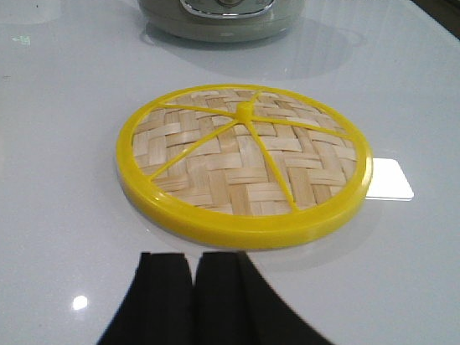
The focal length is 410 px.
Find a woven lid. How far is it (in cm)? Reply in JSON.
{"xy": [246, 167], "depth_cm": 31.8}
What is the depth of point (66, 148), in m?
0.388
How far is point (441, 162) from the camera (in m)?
0.379
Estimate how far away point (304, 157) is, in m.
0.329
